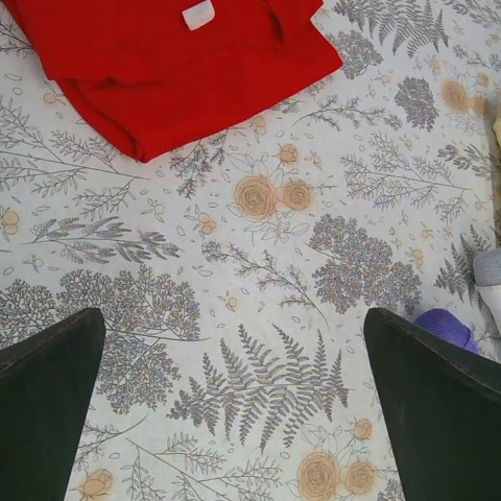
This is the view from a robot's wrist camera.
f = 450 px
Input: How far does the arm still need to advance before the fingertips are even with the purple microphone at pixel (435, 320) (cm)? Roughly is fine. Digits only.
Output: 13
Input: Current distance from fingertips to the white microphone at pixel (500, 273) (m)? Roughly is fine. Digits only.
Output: 0.37
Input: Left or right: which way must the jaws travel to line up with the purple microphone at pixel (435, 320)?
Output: right
